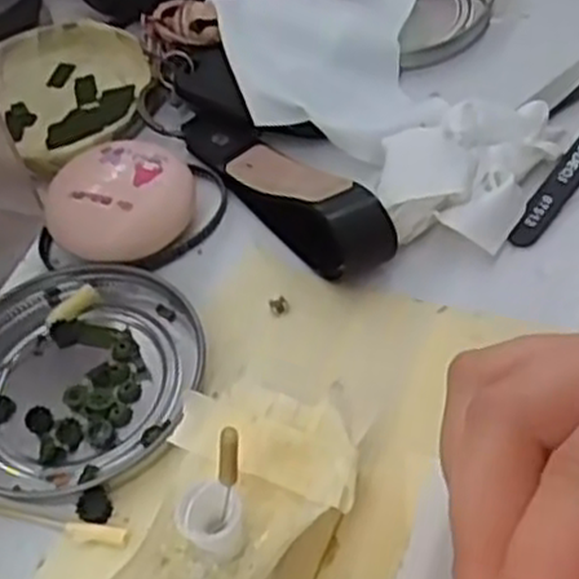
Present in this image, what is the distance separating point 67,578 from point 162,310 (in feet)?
0.287

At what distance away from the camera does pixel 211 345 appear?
28.5 cm

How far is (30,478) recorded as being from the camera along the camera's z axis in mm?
266

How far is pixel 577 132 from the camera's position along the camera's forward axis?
1.013ft

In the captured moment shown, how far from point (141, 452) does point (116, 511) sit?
17 millimetres

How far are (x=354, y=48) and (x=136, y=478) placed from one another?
18.4 cm

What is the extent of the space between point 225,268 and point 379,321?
0.058 m

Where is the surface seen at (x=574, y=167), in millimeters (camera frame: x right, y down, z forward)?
(98, -42, 302)

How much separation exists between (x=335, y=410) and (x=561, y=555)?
0.297 ft

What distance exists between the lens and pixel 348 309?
0.286m

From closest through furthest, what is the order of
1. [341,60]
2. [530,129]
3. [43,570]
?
1. [43,570]
2. [530,129]
3. [341,60]

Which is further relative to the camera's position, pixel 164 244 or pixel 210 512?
pixel 164 244

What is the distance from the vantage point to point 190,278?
0.999 ft

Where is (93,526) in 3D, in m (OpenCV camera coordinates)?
(-0.053, 0.064, 0.251)

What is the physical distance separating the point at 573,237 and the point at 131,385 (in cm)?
14.8

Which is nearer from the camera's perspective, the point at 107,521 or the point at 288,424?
the point at 288,424

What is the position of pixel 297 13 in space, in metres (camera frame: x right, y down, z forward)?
(0.004, -0.108, 0.353)

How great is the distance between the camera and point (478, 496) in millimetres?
164

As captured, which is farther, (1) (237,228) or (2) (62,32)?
(2) (62,32)

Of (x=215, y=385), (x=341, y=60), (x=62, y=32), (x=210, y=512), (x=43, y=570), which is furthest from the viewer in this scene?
(x=62, y=32)

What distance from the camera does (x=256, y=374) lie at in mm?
278

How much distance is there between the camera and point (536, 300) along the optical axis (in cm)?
27.7

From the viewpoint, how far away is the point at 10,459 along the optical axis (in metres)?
0.271
